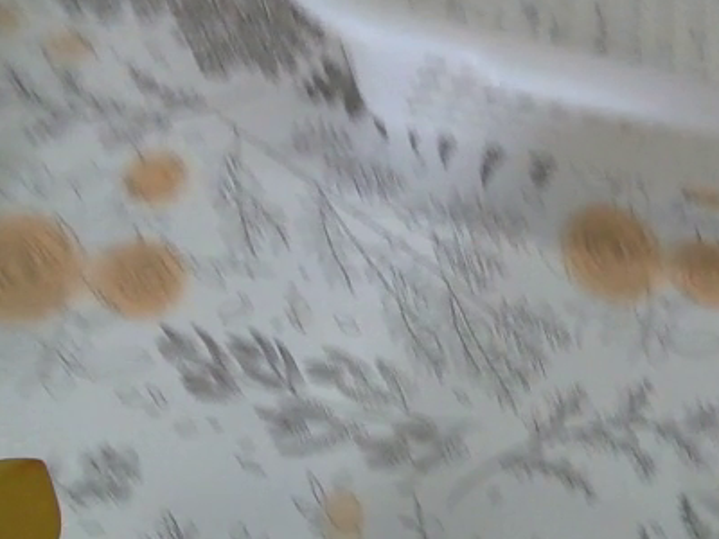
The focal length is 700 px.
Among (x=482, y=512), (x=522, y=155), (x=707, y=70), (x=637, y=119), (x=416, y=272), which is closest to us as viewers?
(x=637, y=119)

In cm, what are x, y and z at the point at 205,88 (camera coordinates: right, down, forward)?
(-6.0, -7.1, 27.3)

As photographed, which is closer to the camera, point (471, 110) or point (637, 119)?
point (637, 119)

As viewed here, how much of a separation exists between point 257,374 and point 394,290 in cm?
5.7

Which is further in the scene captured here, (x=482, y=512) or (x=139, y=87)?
(x=139, y=87)

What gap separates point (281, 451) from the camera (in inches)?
9.18

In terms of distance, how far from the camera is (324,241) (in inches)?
10.16

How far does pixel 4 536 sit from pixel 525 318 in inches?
7.85

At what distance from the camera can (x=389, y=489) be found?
0.233 metres

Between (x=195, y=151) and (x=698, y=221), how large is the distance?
0.664 feet

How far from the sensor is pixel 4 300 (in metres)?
0.239

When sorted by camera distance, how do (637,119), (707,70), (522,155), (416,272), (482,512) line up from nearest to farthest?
(637,119) < (482,512) < (416,272) < (522,155) < (707,70)

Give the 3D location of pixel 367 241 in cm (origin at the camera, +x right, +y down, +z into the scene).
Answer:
(0.3, -1.1, 26.0)

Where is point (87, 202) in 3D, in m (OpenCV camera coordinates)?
(-0.097, -0.024, 0.253)

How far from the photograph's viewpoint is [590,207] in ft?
0.904

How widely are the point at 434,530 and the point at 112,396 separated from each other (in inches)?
4.46

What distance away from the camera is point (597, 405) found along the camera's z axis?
9.83 inches

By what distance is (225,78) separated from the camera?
0.905 feet

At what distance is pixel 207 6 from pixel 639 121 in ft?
0.614

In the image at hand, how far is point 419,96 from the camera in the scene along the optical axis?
9.51 inches

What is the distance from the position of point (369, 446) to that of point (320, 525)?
0.029 meters

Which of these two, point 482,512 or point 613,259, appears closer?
point 482,512

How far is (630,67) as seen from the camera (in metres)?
0.171
